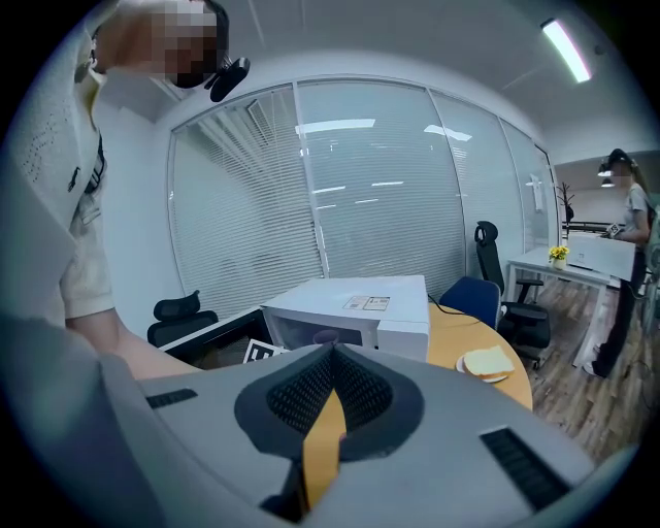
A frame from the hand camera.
1. What distance is the point at (222, 295) from the camera at, in cm? Tell me briefly.
Maybe 99.5 centimetres.
2. How far does the camera sit from the point at (213, 232), in cm? Tell me briefly.
93.0 centimetres, roughly.
3. Which is nearest the camera out of the point at (268, 152) and the point at (473, 229)? Tell me briefly.
Closer: the point at (268, 152)
4. How far is the point at (268, 152) from the point at (473, 229), in cm? Tell me briefly.
Close to 170.6 centimetres.
5. Please report the distance between the lens and the point at (213, 352). Use cm. Tell me briefly.
That's 32.2 centimetres.
